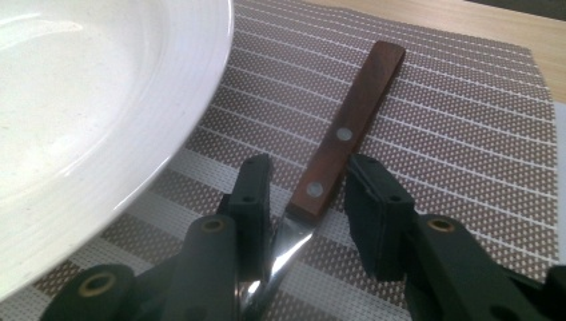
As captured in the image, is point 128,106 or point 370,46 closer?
point 128,106

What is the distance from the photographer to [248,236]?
0.226ft

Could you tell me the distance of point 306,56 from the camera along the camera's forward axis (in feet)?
0.481

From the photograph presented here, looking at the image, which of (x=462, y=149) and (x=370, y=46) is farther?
(x=370, y=46)

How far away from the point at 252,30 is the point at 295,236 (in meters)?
0.115

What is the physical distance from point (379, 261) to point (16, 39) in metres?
0.203

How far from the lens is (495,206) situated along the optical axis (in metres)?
0.107

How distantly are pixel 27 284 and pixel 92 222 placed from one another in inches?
0.69

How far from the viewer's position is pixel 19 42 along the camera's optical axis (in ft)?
0.495

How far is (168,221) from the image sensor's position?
10.7 centimetres

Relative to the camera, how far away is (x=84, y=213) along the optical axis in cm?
7.4

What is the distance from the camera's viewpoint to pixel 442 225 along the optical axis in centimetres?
6.4

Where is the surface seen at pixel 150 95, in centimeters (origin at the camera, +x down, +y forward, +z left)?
(-2.3, 10.3, 4.7)

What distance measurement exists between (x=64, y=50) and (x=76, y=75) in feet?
0.072

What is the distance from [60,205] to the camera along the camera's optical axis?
0.080 metres

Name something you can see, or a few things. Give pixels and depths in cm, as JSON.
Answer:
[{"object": "white plate", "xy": [87, 100], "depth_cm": 13.0}]

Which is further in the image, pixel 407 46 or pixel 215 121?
pixel 407 46

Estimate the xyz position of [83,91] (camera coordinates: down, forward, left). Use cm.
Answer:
(-3.2, 13.3, 9.2)
